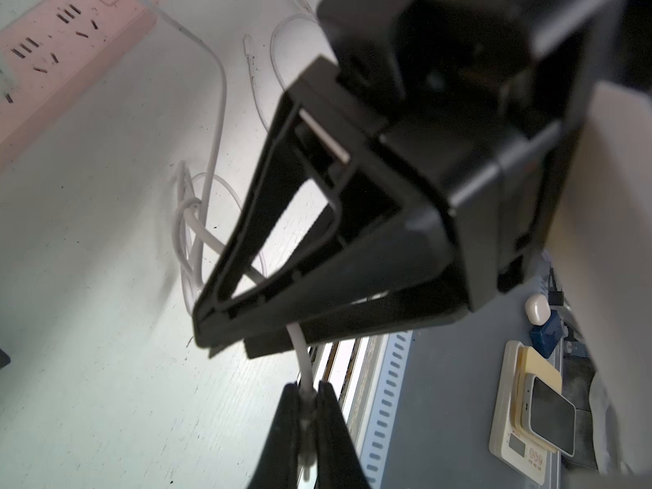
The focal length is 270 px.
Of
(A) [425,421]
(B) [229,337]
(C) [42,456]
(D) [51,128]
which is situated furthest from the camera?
(A) [425,421]

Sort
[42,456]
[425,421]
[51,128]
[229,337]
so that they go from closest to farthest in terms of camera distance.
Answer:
[229,337], [42,456], [51,128], [425,421]

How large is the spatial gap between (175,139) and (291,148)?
22.2 centimetres

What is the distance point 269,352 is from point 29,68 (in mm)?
255

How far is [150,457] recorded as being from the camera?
0.214 meters

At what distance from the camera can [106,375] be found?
8.07 inches

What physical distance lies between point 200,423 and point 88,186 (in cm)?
20.9

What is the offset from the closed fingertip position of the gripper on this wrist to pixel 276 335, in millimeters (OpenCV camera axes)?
(-14, -15, 12)

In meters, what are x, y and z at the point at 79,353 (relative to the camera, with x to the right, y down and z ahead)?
(-0.187, 0.077, 0.198)

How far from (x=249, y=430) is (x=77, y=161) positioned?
0.266 metres

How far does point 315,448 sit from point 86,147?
0.888 feet

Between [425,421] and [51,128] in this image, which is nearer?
[51,128]

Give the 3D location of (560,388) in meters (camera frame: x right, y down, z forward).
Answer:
(0.422, 0.243, 0.525)

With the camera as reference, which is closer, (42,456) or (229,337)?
(229,337)

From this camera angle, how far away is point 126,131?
23.1 cm

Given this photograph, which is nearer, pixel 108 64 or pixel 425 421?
pixel 108 64

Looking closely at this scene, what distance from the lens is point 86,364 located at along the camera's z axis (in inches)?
7.83

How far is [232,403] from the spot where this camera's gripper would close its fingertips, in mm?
197

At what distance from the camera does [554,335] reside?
0.577m

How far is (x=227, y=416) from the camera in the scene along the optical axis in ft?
0.814

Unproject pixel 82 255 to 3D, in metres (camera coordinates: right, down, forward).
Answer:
(-0.192, 0.008, 0.205)

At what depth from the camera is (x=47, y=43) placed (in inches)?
7.37

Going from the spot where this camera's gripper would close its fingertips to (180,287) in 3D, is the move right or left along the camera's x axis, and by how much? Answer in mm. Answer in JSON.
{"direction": "left", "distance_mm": 125}

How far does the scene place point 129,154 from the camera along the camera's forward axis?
0.231 metres

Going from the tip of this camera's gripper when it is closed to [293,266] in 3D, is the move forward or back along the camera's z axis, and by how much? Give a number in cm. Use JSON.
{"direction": "back", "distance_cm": 2.2}

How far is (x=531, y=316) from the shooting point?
0.560 m

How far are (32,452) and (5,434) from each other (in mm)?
21
